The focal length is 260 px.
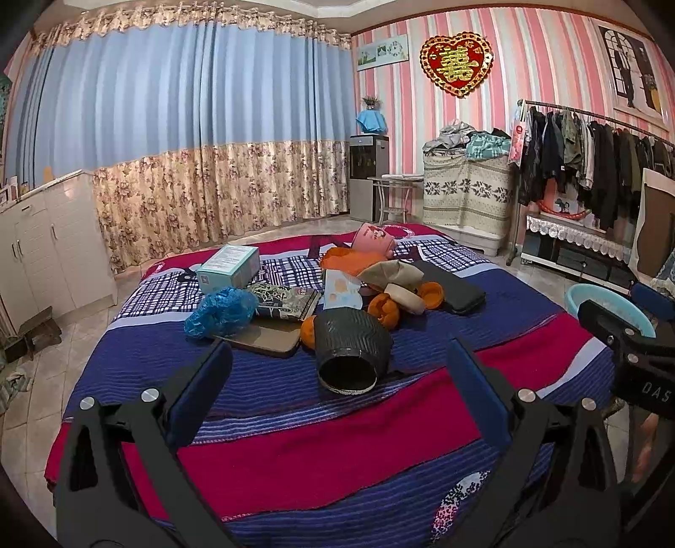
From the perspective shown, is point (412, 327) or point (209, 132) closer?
point (412, 327)

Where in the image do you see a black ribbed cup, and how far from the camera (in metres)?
(352,350), 0.214 metres

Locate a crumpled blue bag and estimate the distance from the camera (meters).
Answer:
[222, 312], 0.290 meters

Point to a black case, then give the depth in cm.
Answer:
(454, 287), 37.9 cm

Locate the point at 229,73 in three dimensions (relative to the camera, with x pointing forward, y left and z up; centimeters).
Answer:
(180.1, 102.3, 184.3)

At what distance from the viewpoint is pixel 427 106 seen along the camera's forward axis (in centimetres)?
228.6

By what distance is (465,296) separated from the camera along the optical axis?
0.35 meters

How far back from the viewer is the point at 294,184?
2724mm

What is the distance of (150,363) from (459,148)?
89.56 inches

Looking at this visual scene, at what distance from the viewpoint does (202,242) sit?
221.0 centimetres

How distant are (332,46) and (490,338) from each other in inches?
140.45

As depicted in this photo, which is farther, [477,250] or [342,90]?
[342,90]

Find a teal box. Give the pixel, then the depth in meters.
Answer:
(228, 264), 0.401 meters

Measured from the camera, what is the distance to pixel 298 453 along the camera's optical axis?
16.7 centimetres

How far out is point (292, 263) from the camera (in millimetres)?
493

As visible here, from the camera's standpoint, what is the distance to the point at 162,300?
1.200 ft

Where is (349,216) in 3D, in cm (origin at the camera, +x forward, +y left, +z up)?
(319.9, -15.6, 64.0)

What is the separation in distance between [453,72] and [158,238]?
3.26 metres

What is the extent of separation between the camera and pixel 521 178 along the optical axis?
148.9 cm

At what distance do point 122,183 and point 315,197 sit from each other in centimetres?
208.6

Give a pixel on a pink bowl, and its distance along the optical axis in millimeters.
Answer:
(376, 243), 460 millimeters

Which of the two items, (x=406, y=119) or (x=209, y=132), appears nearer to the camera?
(x=209, y=132)

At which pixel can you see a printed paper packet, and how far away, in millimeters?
(340, 293), 363 millimeters
